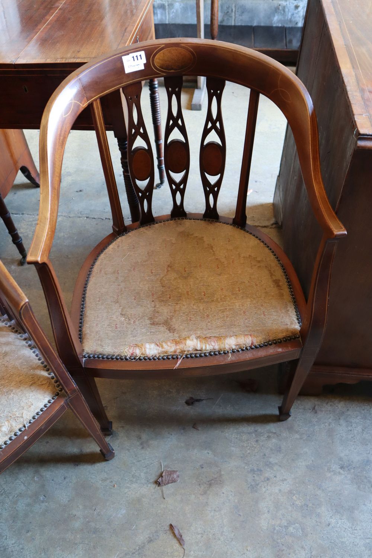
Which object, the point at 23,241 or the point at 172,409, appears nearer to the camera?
the point at 172,409

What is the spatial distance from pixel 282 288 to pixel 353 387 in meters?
0.57

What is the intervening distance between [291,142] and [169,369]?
1.12 meters

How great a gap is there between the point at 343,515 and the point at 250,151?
1029 millimetres

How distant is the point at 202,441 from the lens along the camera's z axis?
1.33 meters

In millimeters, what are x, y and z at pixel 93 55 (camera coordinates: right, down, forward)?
(-268, -649, 1239)

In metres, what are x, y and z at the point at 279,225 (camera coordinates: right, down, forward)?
(0.43, -0.24, 1.97)

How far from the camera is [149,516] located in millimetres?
1185

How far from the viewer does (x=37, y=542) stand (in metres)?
1.15

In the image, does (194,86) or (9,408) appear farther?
(194,86)

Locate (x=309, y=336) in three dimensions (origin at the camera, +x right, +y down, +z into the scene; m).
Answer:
(0.29, 0.13, 1.00)

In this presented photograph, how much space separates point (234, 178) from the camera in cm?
221

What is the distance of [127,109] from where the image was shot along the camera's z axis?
1.23 meters

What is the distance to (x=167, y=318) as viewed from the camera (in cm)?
105

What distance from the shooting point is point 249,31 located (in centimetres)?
312

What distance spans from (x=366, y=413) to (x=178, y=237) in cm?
83

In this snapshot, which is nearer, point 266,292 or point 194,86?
point 266,292

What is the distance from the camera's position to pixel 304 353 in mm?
1051

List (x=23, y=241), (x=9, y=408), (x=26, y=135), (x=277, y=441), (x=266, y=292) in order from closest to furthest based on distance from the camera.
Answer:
(x=9, y=408) → (x=266, y=292) → (x=277, y=441) → (x=23, y=241) → (x=26, y=135)

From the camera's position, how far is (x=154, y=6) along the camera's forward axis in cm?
308

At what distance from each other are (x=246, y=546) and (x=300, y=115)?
109cm

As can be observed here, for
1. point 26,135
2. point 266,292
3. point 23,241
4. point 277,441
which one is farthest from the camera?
point 26,135

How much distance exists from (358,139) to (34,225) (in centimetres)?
159
